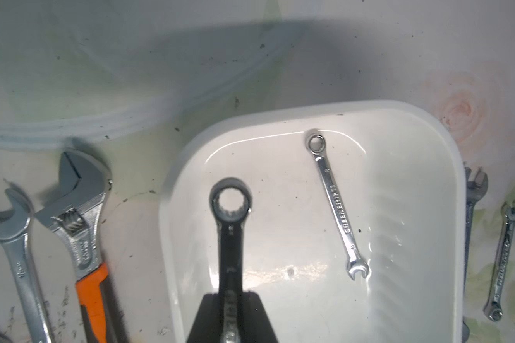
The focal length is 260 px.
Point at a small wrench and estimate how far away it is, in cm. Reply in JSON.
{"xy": [513, 212], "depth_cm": 21.7}
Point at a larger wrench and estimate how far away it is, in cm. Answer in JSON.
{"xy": [4, 224], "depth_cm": 18.9}
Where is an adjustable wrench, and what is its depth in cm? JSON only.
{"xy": [69, 216], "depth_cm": 18.4}
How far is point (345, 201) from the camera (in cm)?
20.4
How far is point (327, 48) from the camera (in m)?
0.187
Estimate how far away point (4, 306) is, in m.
0.203
